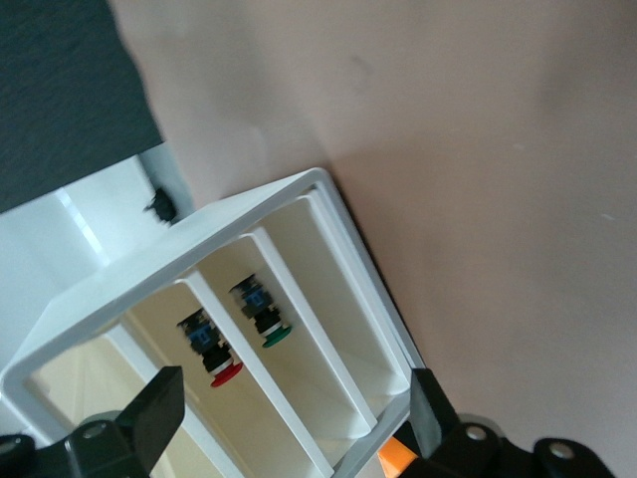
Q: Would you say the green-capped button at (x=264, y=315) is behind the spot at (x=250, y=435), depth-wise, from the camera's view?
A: no
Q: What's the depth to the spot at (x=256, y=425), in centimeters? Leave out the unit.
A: 51.0
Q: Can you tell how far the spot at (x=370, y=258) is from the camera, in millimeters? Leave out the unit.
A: 402
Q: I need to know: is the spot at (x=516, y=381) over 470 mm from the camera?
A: no
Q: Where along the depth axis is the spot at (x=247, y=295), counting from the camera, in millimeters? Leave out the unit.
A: 423
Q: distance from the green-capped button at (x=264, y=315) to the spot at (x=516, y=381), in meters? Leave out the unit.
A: 0.256
